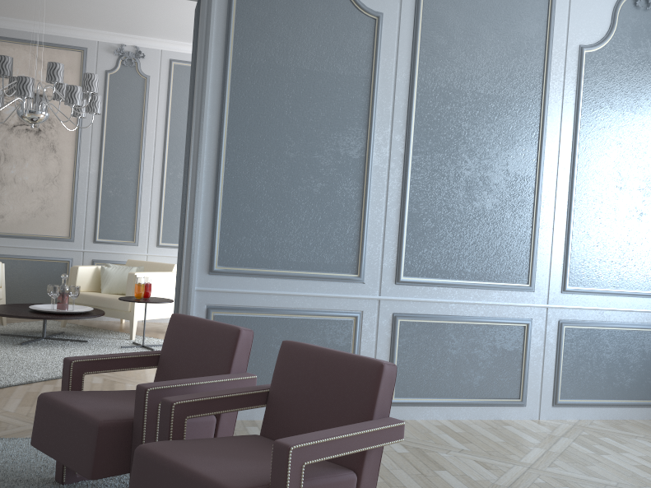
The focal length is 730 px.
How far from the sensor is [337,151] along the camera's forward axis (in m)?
3.84

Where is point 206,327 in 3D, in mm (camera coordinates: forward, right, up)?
(2742, -446, -311)

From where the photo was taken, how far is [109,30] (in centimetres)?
686

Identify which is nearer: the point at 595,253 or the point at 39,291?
the point at 595,253

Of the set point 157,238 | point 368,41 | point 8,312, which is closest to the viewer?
point 368,41

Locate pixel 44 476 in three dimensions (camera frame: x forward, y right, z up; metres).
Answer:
(2.74, -1.05, -0.86)

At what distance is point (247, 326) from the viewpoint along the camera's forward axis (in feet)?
12.3

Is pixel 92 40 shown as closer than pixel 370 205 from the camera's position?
No

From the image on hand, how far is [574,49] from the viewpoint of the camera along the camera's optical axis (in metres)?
4.19

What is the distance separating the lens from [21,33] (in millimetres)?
6810

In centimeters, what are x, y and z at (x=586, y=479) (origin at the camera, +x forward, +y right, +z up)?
(316, 114, -102)

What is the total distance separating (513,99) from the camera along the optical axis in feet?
13.4

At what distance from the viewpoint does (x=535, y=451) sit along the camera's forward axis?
3543 mm

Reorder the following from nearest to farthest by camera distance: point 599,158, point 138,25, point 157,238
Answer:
point 599,158, point 138,25, point 157,238

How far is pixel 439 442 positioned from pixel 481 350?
0.70 m

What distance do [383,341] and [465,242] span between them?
0.71m

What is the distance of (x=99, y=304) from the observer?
6.16m

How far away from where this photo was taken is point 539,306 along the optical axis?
13.7ft

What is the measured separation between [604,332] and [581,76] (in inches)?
59.4

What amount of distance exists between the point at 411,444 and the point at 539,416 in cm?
108

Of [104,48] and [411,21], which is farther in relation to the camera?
[104,48]

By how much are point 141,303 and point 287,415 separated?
4.02 meters

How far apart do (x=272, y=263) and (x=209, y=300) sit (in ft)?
1.21
